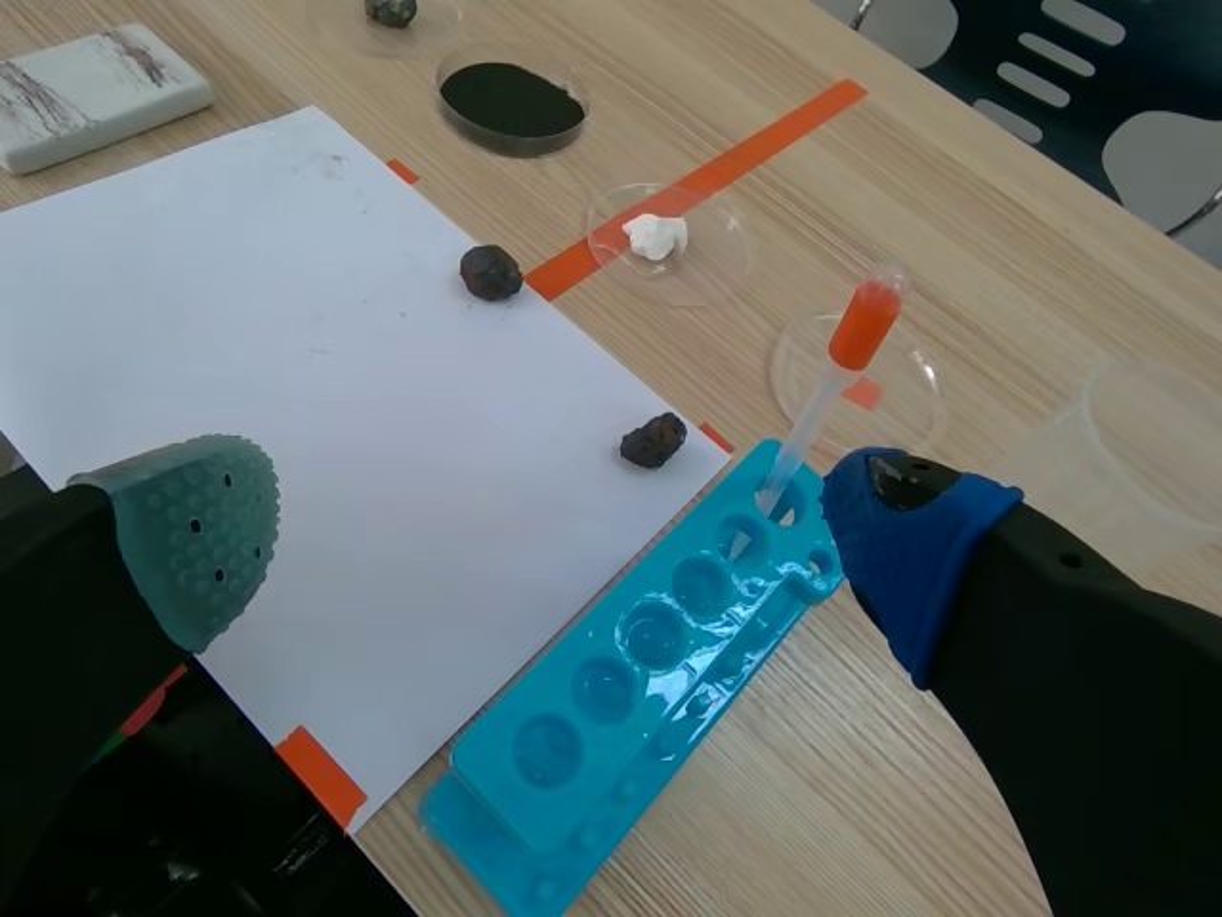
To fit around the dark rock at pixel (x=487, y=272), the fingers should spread 1.1 inches.
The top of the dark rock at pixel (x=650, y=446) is 0.8 inches above the table.
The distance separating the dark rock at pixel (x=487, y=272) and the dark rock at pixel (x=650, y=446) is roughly 4.5 inches.
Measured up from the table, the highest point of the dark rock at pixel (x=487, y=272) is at 0.8 inches.
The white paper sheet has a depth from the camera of 12.3 inches.
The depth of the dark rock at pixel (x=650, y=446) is 12.8 inches.
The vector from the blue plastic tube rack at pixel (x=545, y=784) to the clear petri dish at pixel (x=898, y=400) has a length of 10.8 inches.
